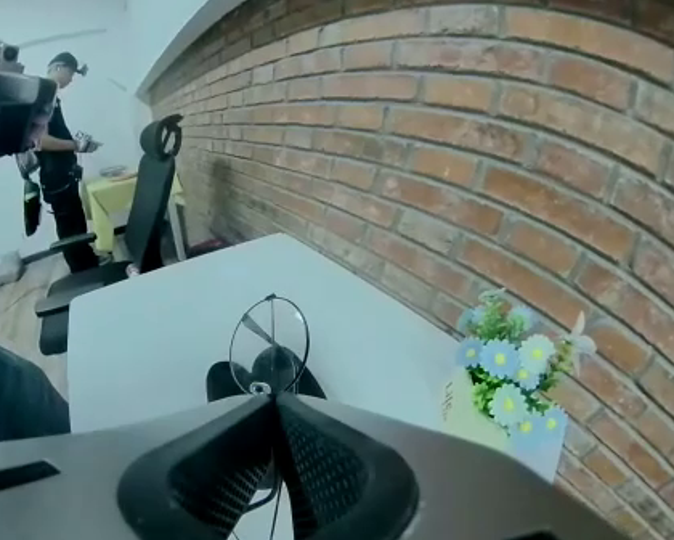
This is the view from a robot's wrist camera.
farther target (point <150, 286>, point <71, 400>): Point <150, 286>.
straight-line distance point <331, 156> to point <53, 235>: 2.853 m.
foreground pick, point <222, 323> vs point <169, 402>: Point <169, 402>.
